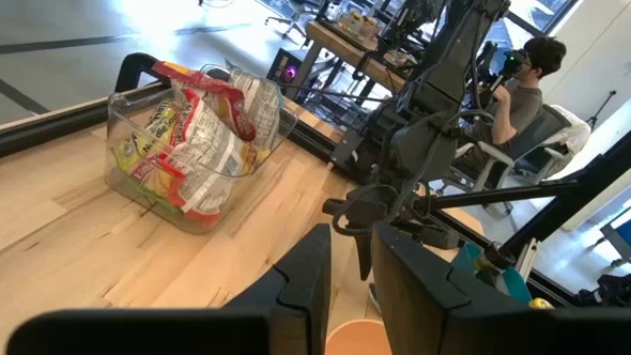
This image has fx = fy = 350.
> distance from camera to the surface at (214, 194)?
roughly 0.41 m
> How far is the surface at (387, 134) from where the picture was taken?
roughly 0.47 m
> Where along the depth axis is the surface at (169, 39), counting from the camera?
roughly 3.01 m
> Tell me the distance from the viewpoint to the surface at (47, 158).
roughly 0.40 m
